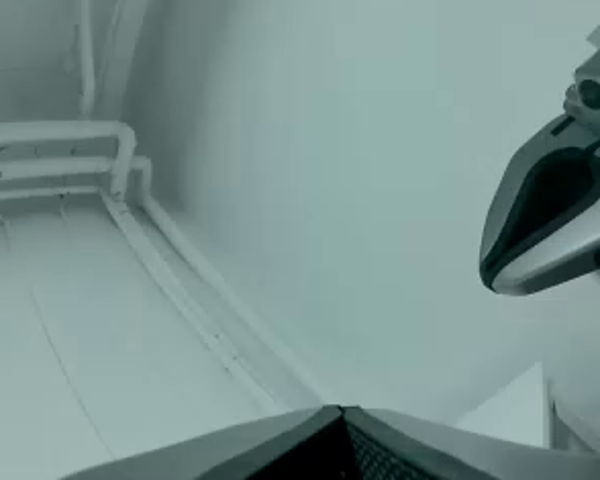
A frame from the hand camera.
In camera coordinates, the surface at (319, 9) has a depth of 41.3 in.
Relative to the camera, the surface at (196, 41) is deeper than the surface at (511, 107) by 26.7 in.
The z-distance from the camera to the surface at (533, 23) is 25.8 in.
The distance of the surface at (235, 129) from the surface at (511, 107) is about 42.1 in.
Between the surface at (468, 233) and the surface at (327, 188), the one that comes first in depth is the surface at (468, 233).
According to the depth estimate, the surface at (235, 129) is 52.1 in from the camera.
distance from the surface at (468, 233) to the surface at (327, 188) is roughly 20.3 in
